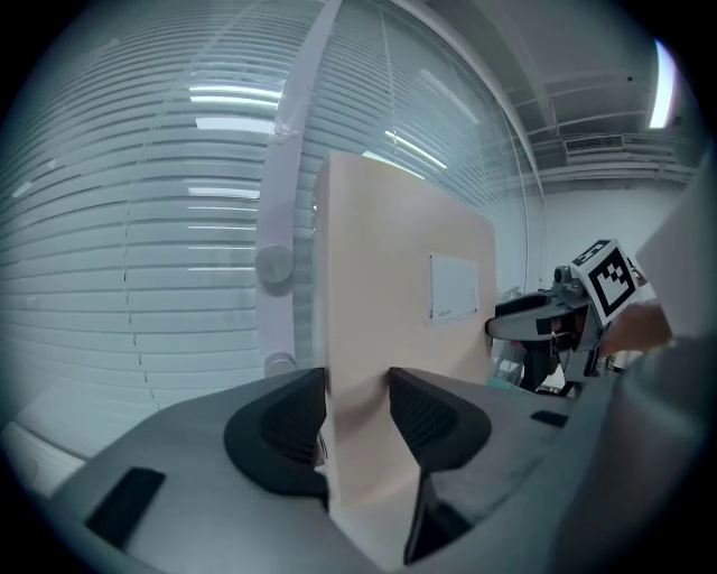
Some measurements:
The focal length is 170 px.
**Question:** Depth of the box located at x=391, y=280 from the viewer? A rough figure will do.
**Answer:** 10 cm

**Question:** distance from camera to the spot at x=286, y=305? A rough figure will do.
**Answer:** 14 cm

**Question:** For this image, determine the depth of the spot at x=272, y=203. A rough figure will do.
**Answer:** 13 cm

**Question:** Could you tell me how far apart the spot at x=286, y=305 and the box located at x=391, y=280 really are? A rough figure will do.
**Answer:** 10 cm

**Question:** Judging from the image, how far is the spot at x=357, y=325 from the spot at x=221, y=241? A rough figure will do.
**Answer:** 15 cm

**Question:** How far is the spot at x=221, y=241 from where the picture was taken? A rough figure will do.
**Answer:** 13 cm

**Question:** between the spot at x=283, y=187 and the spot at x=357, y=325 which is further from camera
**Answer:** the spot at x=283, y=187

